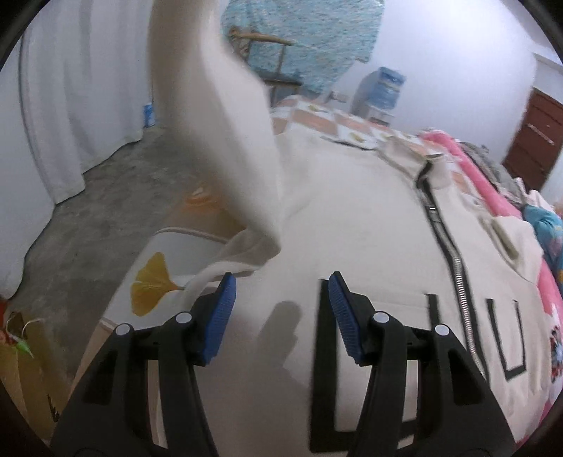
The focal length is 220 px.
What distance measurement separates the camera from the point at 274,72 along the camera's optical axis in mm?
1364

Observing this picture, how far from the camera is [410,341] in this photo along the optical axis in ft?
0.194

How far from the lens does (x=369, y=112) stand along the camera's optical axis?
1.577m

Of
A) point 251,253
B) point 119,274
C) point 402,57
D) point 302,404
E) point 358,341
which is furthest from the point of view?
point 402,57

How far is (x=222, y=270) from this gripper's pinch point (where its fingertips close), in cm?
3.9

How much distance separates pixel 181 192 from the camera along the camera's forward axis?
34.01 inches

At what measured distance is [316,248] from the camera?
0.166 m

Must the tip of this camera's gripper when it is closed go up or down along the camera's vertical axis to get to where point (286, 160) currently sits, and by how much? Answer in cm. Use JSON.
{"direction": "up", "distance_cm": 10.8}

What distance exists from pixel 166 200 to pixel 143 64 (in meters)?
1.058

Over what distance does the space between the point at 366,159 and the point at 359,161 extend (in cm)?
2.0

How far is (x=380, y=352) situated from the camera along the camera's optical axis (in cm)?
5.5

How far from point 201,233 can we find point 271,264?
0.201ft

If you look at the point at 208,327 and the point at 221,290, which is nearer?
the point at 208,327

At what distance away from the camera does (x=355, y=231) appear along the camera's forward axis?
188mm

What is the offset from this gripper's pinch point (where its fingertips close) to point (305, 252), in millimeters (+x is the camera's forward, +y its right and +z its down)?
(30, 17, -13)

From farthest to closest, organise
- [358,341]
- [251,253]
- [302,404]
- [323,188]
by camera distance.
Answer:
[323,188] → [251,253] → [302,404] → [358,341]

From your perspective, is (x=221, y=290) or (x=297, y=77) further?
(x=297, y=77)

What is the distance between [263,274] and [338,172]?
17.5cm

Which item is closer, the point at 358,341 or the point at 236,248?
the point at 358,341

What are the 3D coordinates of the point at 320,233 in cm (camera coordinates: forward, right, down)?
(17.8, 3.1, 0.8)

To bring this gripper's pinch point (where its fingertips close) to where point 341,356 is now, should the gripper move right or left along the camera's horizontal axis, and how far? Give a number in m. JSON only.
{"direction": "right", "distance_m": 0.036}

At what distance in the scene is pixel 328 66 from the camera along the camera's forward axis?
1504mm

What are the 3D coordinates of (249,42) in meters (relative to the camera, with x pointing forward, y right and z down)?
(1.275, -0.270, -1.473)

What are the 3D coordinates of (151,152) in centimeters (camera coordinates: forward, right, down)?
(102.7, -75.4, -41.3)

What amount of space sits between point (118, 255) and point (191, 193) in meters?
0.638

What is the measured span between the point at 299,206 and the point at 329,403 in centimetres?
15.9

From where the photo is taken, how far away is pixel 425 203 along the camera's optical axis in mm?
267
